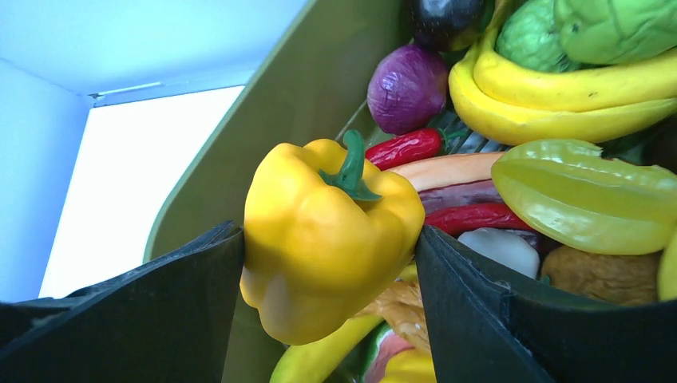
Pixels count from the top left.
Question: Check which of the surface at (x=659, y=87) and the glossy yellow plastic pepper seen at (x=311, y=272) is farther from the camera.
[A] the surface at (x=659, y=87)
[B] the glossy yellow plastic pepper seen at (x=311, y=272)
Answer: A

Question: Which lies at the greater depth: the surface at (x=301, y=325) or the surface at (x=107, y=29)?
[A] the surface at (x=301, y=325)
[B] the surface at (x=107, y=29)
Answer: B

Question: Distance from camera to the surface at (x=175, y=285): does it exceed 0.17 meters?
[A] No
[B] Yes
Answer: A

Question: what depth is the surface at (x=346, y=242) at
[A] 0.052 meters
[B] 0.107 meters
[C] 0.219 meters
Answer: B

Question: Could you figure out which of the surface at (x=164, y=52) and the surface at (x=195, y=345) is farther away?
[A] the surface at (x=195, y=345)
[B] the surface at (x=164, y=52)
Answer: B

Question: The glossy yellow plastic pepper seen at (x=311, y=272) and the surface at (x=301, y=325): distance?
[A] 0.028 meters
[B] 0.018 meters
Answer: A

